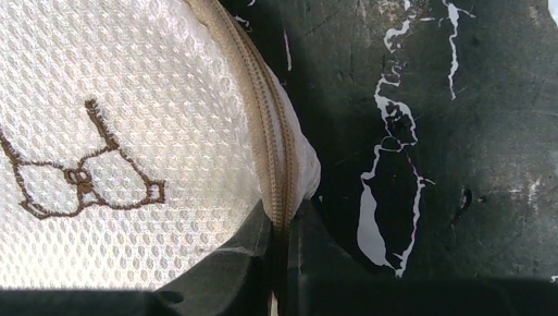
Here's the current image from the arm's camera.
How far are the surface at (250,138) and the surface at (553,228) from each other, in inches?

3.5

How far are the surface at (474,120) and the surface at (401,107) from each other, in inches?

0.8

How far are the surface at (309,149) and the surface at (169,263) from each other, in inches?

2.3

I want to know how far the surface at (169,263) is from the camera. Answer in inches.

5.9

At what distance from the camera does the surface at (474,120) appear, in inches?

5.0

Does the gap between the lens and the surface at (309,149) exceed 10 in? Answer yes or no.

no

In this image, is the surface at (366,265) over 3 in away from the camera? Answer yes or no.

yes

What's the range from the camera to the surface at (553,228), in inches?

5.0

